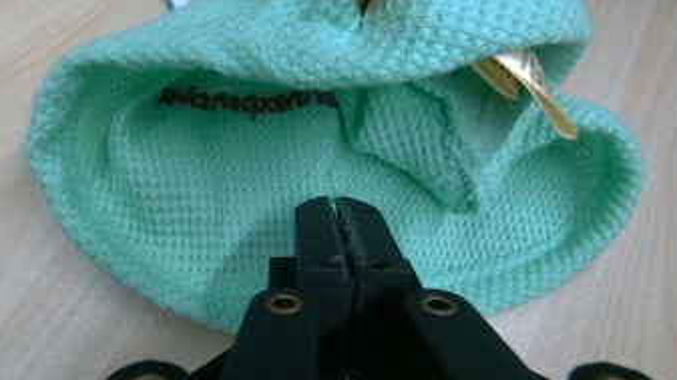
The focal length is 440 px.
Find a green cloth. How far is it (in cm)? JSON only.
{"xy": [201, 198], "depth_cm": 11.2}
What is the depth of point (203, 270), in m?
0.10
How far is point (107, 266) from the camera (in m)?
0.10
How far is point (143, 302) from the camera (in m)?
0.10
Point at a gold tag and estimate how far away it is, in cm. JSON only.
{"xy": [521, 77], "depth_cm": 7.0}
